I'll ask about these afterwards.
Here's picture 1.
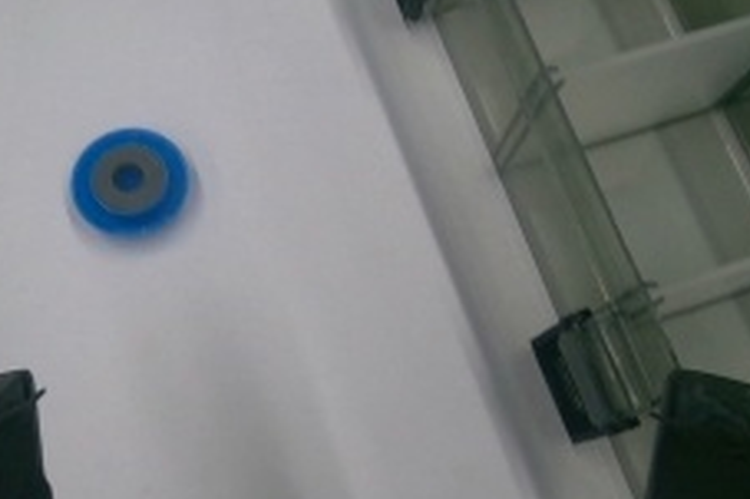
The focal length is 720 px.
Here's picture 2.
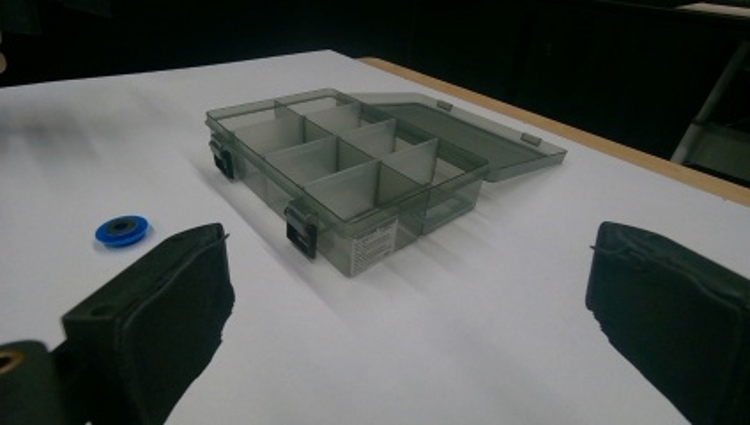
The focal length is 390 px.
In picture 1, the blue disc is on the left.
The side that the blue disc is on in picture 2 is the left.
